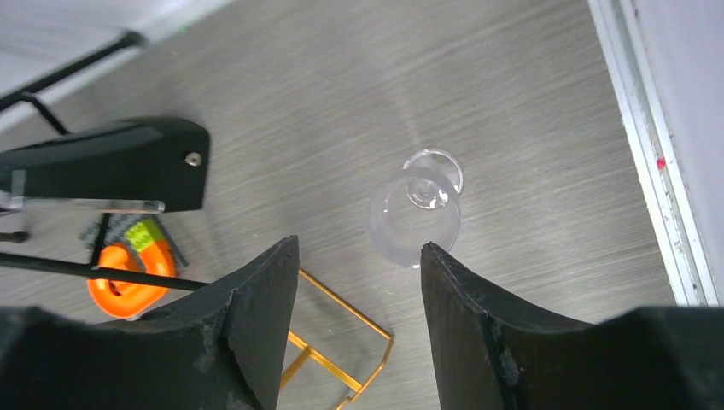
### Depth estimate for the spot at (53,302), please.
Looks like 0.581 metres.

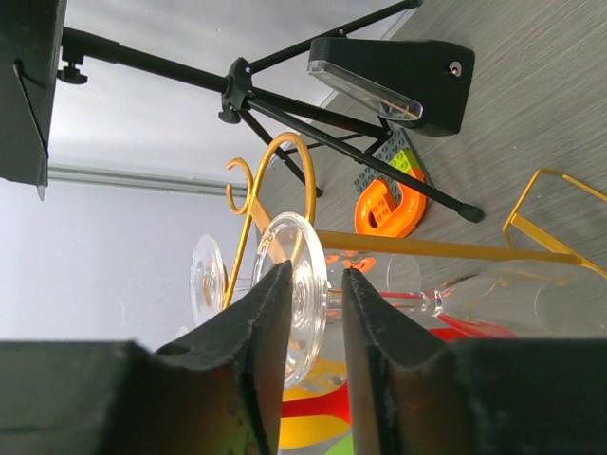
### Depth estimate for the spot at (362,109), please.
Looks like 0.679 metres.

